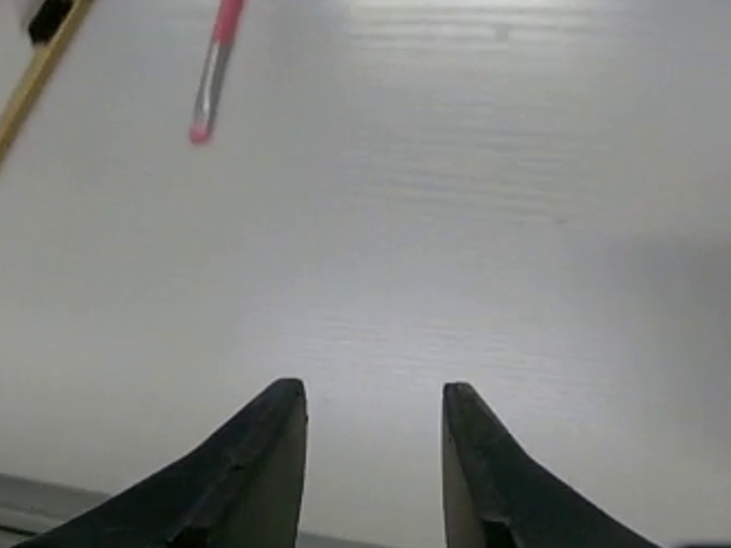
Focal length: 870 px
Seen from the camera, which is farther off, the spot at (331, 247) or the spot at (23, 335)?
1. the spot at (23, 335)
2. the spot at (331, 247)
1. the spot at (23, 335)

Seen from the camera, which is farther off, the spot at (419, 51) or the spot at (95, 311)?
1. the spot at (419, 51)
2. the spot at (95, 311)
2. the spot at (95, 311)

Seen from the camera, which is farther off, the spot at (29, 190) or the spot at (639, 190)?
1. the spot at (29, 190)
2. the spot at (639, 190)
1. the spot at (29, 190)

Tell me the distance between the camera and the spot at (293, 38).
1. 0.297 meters
2. 0.191 meters
1. 0.297 meters

